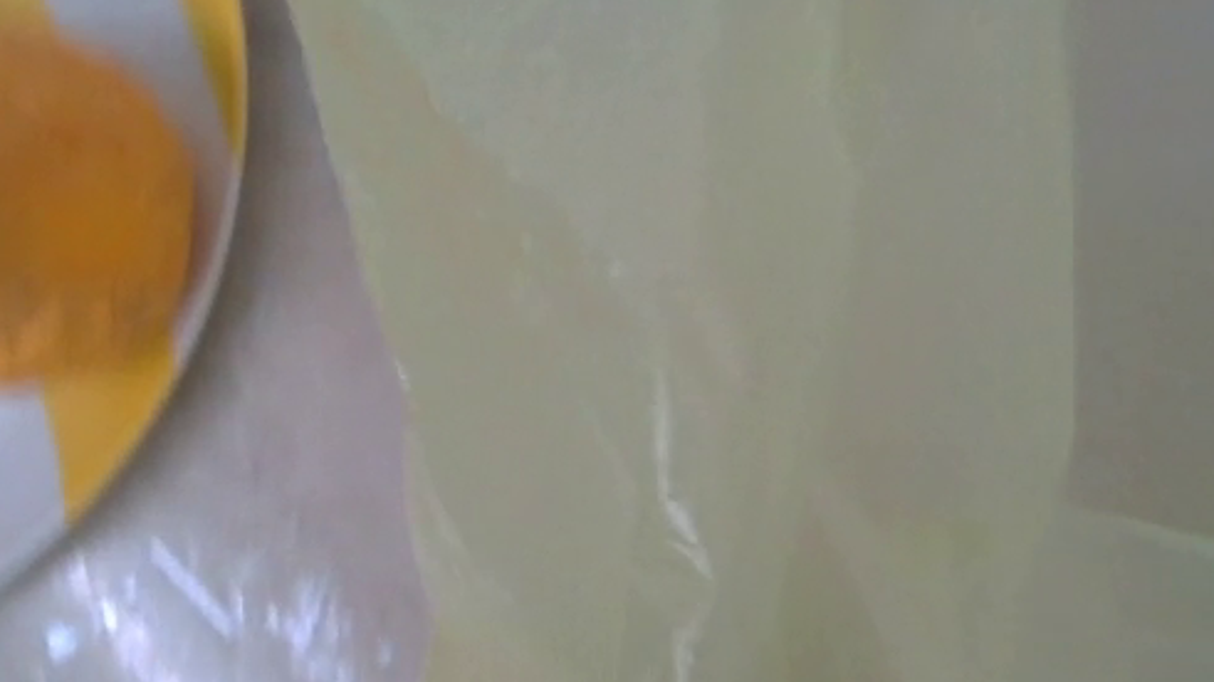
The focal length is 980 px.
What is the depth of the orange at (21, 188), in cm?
17.3
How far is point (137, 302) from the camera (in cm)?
18.6
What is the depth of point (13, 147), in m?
0.16
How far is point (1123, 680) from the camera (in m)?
0.21
